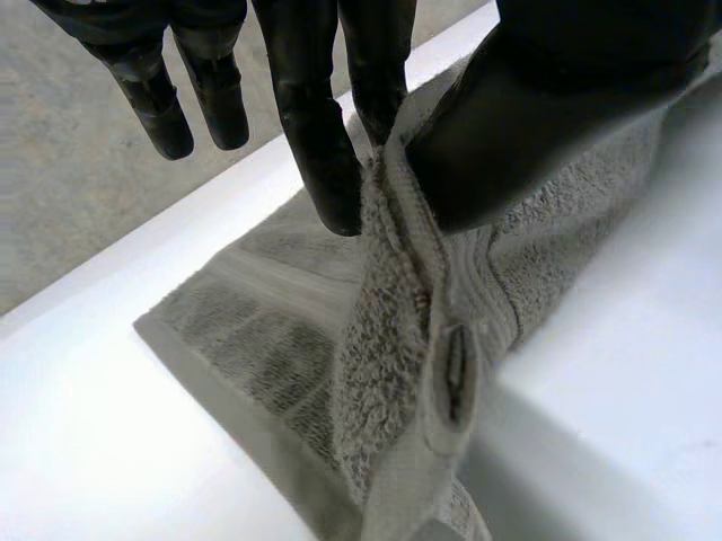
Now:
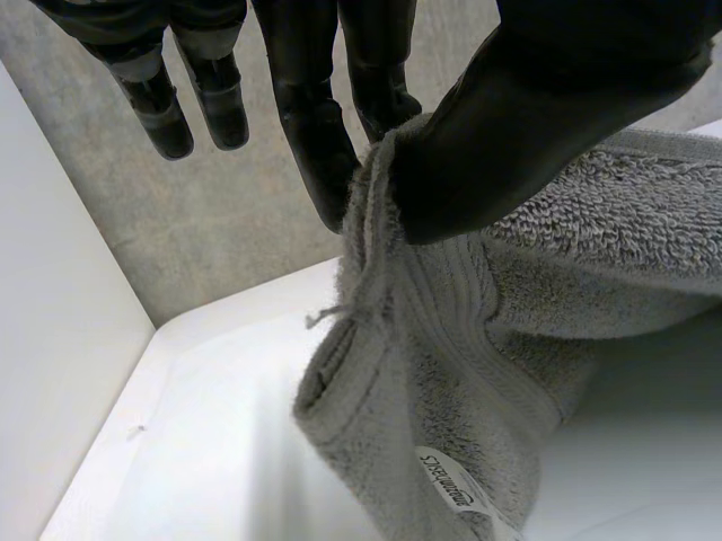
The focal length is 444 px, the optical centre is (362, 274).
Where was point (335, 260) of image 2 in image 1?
[149, 223]
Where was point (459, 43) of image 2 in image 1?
out of view
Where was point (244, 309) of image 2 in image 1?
[49, 301]
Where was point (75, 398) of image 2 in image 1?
out of view
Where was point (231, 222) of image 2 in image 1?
[5, 209]
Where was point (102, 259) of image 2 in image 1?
out of view
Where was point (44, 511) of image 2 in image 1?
out of view
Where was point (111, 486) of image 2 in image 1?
out of view
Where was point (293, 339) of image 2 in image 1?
[92, 311]
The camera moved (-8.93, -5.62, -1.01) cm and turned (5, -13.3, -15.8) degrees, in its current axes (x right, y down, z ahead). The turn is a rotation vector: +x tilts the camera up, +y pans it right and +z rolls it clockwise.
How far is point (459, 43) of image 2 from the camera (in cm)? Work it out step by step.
Match in image 1: out of view, so can't triangulate
Depth ≈ 64.8 cm
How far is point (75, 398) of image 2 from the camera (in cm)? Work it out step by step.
Match in image 1: out of view, so can't triangulate
Depth ≈ 45.8 cm
